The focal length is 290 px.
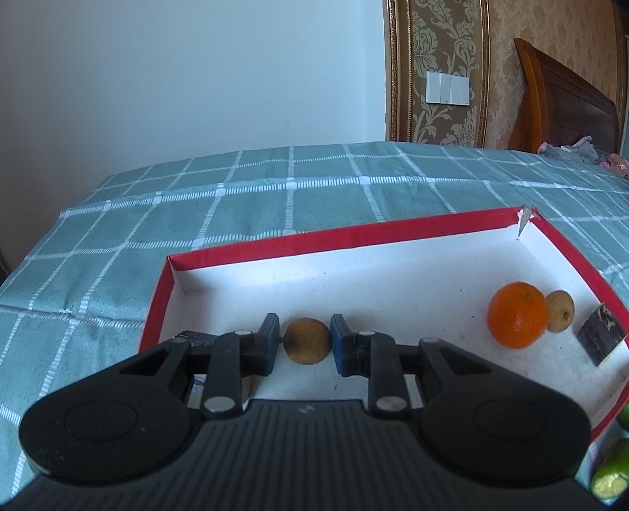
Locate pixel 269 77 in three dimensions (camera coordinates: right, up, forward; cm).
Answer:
(-8.7, 40.8, 61.3)

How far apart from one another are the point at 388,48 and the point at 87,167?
80.4 cm

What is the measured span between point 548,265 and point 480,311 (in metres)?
0.11

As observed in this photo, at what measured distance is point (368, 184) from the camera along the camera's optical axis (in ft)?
1.16

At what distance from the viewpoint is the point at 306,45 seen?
587mm

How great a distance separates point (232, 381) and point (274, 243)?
140 mm

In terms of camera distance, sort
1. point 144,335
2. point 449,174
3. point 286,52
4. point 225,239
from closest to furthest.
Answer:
1. point 144,335
2. point 225,239
3. point 449,174
4. point 286,52

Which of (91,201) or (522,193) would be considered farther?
(91,201)

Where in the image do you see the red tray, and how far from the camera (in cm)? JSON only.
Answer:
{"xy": [354, 236], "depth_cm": 21.1}

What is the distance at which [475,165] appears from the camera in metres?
0.41

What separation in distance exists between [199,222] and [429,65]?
71.0cm

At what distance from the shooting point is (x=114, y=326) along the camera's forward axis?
0.602 ft

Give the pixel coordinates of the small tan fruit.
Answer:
[560,317]

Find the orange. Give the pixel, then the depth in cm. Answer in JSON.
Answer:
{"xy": [517, 315], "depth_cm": 13.7}

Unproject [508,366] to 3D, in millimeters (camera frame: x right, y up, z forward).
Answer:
(126, -73, 140)

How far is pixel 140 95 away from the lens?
0.54 metres

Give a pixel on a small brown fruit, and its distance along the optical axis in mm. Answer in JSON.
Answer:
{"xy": [308, 340], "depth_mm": 145}

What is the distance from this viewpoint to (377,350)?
9.0 centimetres

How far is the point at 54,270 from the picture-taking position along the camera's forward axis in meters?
0.24

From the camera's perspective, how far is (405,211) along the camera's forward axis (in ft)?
0.98

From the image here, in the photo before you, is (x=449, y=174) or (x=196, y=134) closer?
(x=449, y=174)
